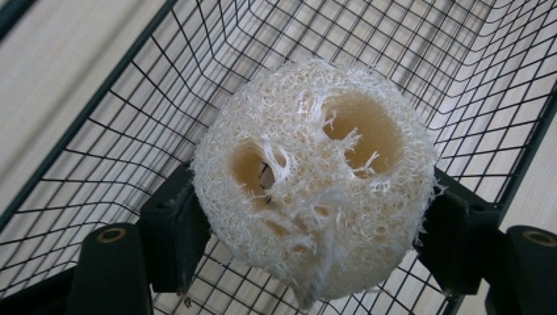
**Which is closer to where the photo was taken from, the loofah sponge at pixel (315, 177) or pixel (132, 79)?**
the loofah sponge at pixel (315, 177)

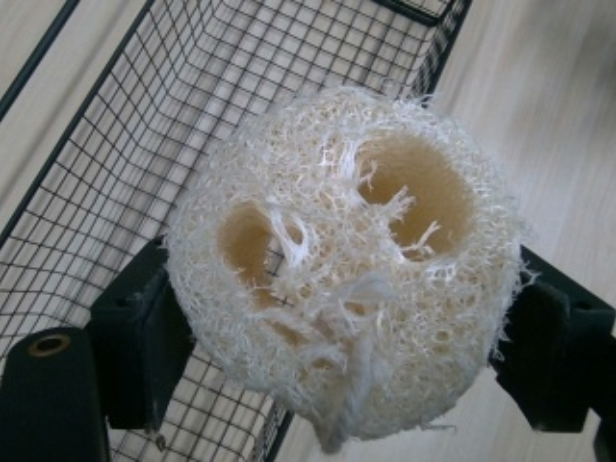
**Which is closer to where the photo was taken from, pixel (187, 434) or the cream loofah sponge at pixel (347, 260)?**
the cream loofah sponge at pixel (347, 260)

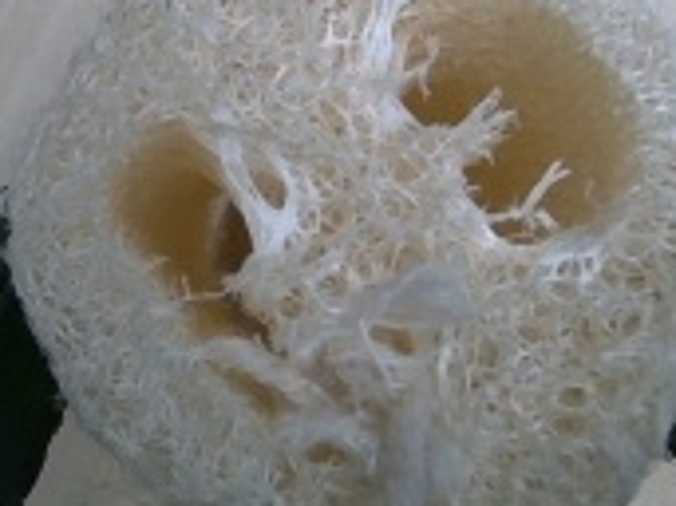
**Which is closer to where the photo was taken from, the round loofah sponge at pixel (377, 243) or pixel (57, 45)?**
the round loofah sponge at pixel (377, 243)

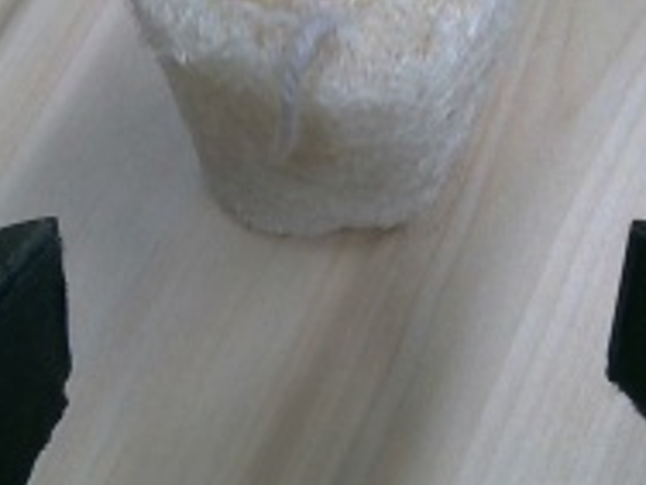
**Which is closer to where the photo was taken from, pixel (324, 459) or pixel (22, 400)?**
pixel (22, 400)

